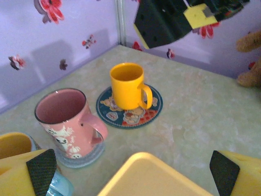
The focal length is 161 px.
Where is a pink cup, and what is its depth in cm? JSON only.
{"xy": [67, 121], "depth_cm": 24.8}
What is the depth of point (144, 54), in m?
0.641
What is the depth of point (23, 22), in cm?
43.2
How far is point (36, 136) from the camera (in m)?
0.379
